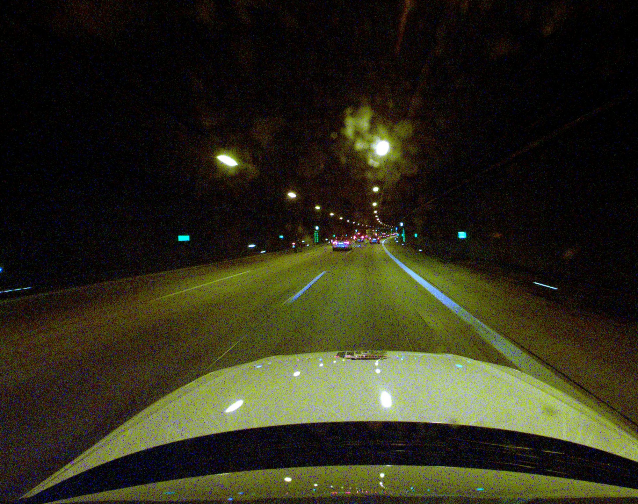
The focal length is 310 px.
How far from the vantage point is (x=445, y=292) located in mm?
7676

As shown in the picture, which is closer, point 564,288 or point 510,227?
point 564,288

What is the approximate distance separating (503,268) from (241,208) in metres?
21.2

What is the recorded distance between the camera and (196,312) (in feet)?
21.9

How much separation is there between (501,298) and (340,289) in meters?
4.09

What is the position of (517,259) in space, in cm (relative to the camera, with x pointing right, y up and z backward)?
(730, -30, -1051)

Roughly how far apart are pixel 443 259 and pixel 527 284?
9972 millimetres

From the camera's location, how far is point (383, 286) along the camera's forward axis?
8983 mm

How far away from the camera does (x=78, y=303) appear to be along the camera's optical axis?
26.6 ft

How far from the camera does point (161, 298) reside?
8351mm

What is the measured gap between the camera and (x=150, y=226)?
53.8 ft

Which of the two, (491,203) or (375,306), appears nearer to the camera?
(375,306)

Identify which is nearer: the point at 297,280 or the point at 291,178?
the point at 297,280

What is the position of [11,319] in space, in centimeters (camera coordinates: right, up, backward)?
(-572, -123, -672)

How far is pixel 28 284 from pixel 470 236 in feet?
57.7

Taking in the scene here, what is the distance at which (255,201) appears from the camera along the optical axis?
92.0ft

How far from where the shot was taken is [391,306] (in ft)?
21.1

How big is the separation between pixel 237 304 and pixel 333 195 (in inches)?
817

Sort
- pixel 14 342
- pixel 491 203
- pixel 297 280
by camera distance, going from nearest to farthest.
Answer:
pixel 14 342
pixel 297 280
pixel 491 203

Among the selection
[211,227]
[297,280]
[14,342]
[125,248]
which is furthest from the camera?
[211,227]

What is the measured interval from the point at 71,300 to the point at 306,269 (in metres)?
7.97

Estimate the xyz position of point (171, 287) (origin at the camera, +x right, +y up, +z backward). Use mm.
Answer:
(-4384, -1030, -10145)

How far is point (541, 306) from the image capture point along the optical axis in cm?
586
